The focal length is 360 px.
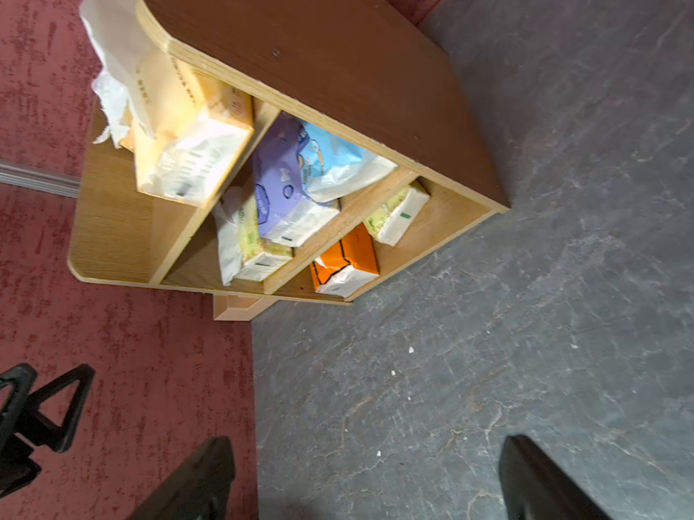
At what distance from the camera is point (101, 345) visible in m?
0.800

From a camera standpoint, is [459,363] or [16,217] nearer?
[459,363]

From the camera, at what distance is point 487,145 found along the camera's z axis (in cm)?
46.6

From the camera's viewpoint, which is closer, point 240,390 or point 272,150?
point 272,150

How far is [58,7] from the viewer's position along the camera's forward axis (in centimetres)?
55.6

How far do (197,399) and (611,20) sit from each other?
0.990m

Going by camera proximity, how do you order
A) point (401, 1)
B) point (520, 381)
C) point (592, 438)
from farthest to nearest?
point (401, 1), point (520, 381), point (592, 438)

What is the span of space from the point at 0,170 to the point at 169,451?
2.250 feet

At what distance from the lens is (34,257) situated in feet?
2.632

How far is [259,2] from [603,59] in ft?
1.171

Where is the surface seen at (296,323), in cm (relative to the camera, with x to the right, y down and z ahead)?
(-10.9, 12.7, 77.9)

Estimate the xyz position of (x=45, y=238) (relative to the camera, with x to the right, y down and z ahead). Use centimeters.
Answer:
(-67.4, -4.5, 82.8)

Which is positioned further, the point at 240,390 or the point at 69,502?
the point at 240,390

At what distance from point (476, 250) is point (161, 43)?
1.279ft

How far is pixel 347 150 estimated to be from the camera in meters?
0.328

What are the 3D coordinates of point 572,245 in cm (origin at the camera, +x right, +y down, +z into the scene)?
(24.2, -1.4, 37.3)

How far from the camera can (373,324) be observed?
0.596m

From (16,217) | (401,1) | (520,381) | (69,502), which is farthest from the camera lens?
(16,217)

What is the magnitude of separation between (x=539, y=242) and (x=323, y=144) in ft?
0.865

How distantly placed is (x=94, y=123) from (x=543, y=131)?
572 millimetres

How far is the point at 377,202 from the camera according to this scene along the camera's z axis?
371 mm

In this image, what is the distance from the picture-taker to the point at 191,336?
921 mm

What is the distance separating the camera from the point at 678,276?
30.4cm
